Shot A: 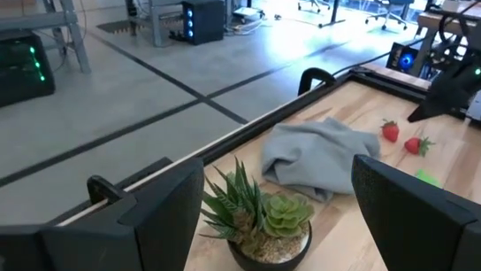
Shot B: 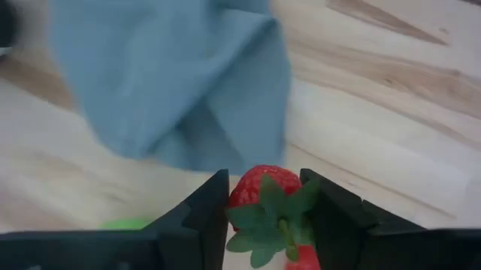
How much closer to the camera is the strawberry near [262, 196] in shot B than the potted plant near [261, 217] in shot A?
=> 9.3 inches
